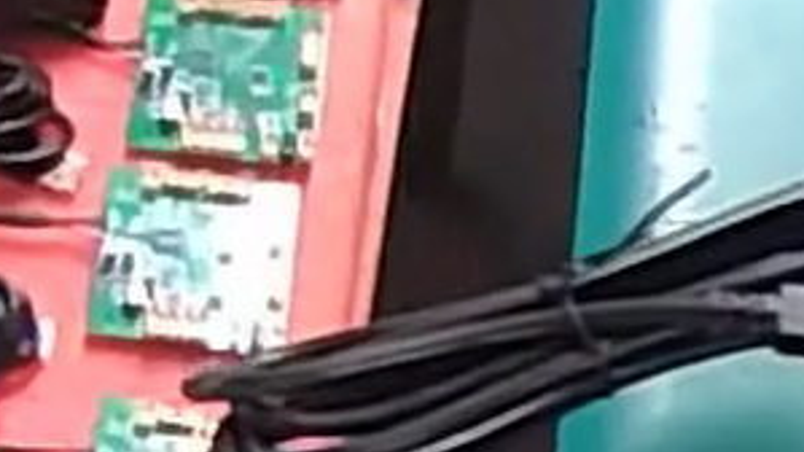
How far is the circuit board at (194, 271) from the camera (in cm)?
61.9
